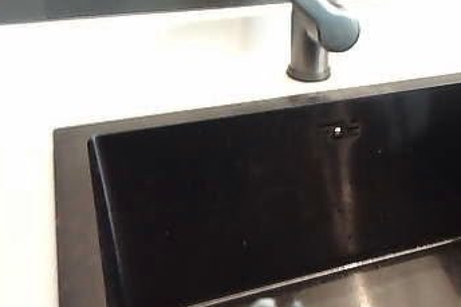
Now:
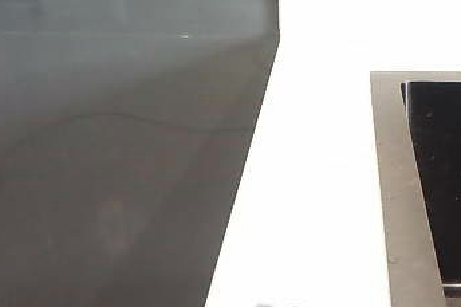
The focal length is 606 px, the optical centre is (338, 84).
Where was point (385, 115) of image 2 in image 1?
[68, 185]
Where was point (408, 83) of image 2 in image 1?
[95, 138]
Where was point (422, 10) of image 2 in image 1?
[112, 47]
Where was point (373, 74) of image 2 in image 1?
[57, 133]
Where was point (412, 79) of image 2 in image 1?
[99, 133]
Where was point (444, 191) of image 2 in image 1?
[153, 230]
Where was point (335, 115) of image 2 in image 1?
[12, 195]
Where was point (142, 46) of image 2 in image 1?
out of view
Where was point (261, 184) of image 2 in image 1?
out of view
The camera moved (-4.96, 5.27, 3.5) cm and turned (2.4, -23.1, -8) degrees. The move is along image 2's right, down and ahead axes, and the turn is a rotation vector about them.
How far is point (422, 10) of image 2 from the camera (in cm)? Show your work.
Match in image 1: (112, 47)
Lens distortion: small
With the camera's turn undone = (112, 47) rotated by (-2.4, 23.1, 8) degrees = (371, 62)
Disparity in y = 62 - 10 = 52 px
Pixels from centre = 62 - 84 = -22 px
Depth = (focal length · move down - pixels from centre · move ahead) / disparity = (606 · 5.27 - (-22) · 3.5) / 52 = (3193.62 - (-77)) / 52 = 3270.62 / 52 = 62.9 cm
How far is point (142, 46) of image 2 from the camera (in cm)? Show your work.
Match in image 1: out of view, so can't triangulate
Depth by eye ≈ 63.9 cm
